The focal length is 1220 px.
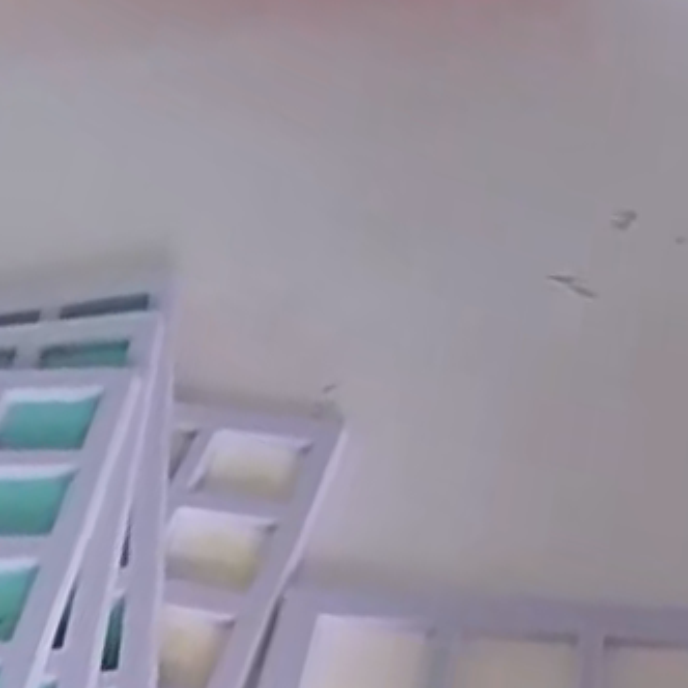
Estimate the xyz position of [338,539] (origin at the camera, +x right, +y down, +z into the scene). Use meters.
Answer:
(-0.002, 0.093, 0.605)

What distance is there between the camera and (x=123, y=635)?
1.930ft

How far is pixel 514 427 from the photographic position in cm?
63.4

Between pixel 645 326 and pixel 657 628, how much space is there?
0.193 meters

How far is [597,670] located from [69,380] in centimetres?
30.5

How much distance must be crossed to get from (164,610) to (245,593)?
0.038m

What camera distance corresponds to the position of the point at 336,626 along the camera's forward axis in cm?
58.4

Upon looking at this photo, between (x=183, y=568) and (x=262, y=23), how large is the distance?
54.7 cm

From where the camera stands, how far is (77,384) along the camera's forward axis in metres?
0.657

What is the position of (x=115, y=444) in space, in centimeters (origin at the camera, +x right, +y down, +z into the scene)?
(-11.4, 4.9, 64.2)

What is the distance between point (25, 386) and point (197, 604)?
0.151 metres

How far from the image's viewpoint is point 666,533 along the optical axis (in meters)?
0.579

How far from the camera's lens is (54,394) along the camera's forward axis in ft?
2.167

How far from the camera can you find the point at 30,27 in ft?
3.306

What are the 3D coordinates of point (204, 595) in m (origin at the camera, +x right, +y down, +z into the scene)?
(-0.065, 0.118, 0.611)

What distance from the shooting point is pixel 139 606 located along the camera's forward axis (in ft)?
1.974

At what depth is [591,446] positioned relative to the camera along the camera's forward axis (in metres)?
0.625
